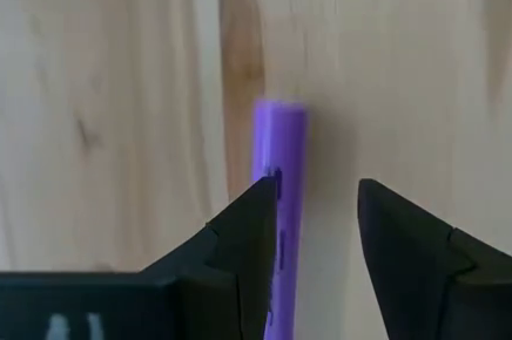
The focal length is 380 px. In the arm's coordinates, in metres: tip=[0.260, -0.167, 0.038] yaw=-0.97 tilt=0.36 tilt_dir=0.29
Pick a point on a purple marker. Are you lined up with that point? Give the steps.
Purple marker: at (280, 116)
Spot straight below the gripper: (308, 184)
Offset right in the picture ~ -0.011 m
Offset up in the picture ~ 0.025 m
Picture right, in the arm's axes = (cos(yaw), sin(yaw)) = (cos(-0.97), sin(-0.97)) = (0.565, -0.825)
Picture up, in the arm's axes = (-sin(yaw), cos(yaw)) = (0.825, 0.565)
Move = offset right * picture right + offset up * picture up = -0.011 * (0.565, -0.825) + 0.025 * (0.825, 0.565) = (0.014, 0.023) m
Goal = tip + move = (0.260, -0.167) + (0.014, 0.023) = (0.274, -0.144) m
Distance to move = sqrt(0.014**2 + 0.023**2) = 0.027 m
Lined up (within 0.02 m)? 0.027 >= 0.02, so no
